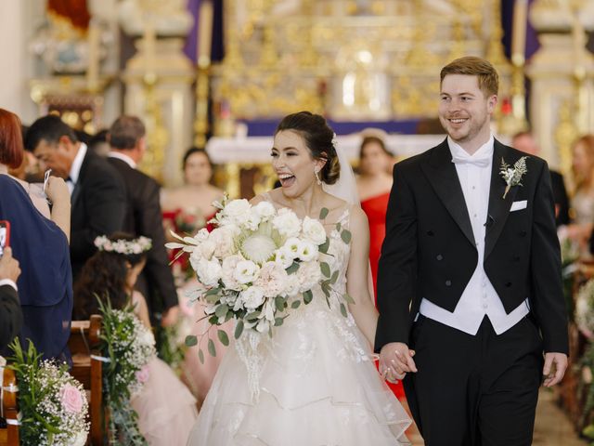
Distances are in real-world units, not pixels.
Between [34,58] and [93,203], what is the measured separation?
8.87 metres

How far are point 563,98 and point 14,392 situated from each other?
35.7 ft

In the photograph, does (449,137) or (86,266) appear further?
(86,266)

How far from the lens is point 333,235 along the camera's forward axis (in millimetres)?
4969

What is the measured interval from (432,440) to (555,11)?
10.5 m

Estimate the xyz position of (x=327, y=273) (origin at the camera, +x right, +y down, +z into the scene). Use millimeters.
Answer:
(127, 213, 4625)

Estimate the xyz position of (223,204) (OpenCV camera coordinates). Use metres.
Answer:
(-0.33, -0.08, 4.87)

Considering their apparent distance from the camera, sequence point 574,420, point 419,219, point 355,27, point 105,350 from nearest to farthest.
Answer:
1. point 419,219
2. point 105,350
3. point 574,420
4. point 355,27

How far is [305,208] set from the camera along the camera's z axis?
5.11 metres

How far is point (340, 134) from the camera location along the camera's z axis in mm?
13578

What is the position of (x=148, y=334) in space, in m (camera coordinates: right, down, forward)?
(-0.79, 0.59, 5.84)

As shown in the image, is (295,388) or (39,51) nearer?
(295,388)

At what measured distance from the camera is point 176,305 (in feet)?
24.0

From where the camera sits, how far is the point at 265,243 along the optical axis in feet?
15.1

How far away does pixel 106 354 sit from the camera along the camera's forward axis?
18.4 ft

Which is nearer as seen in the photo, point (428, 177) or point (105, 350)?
point (428, 177)

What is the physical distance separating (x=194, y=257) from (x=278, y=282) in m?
0.39

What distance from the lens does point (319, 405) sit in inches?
182

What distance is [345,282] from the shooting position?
5035mm

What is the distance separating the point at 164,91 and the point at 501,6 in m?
4.62

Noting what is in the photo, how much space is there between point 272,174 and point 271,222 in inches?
357

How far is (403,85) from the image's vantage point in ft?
47.0

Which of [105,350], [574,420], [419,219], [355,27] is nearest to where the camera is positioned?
[419,219]
